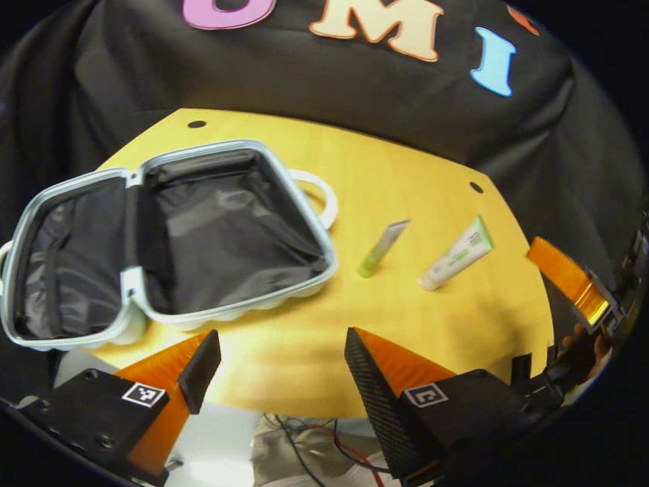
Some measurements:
Between the small light-blue hard-shell suitcase seen at x=162, y=240 and the pale wooden desk seen at x=407, y=179, the lens is nearest to the small light-blue hard-shell suitcase.
The 3D distance between the small light-blue hard-shell suitcase seen at x=162, y=240 and the surface at x=193, y=281 comes to 0.079 meters.
Of the surface at x=442, y=77 and the slimmer green tube seen at x=382, y=248, the camera is farther from the surface at x=442, y=77.
